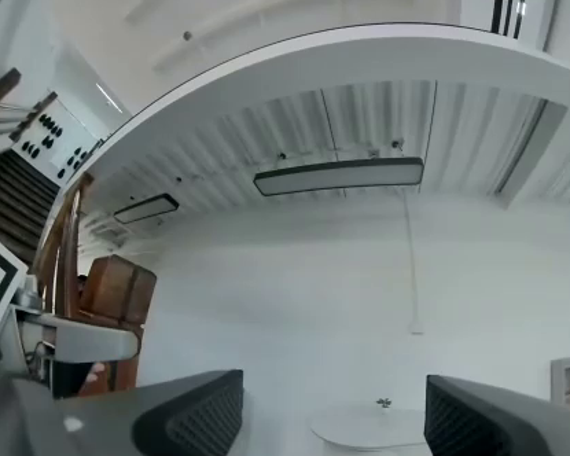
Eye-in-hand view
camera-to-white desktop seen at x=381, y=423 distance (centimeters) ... 67
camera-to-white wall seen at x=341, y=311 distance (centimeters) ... 137
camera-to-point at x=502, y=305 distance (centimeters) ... 89
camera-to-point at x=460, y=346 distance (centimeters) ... 89
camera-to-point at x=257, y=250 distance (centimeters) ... 199
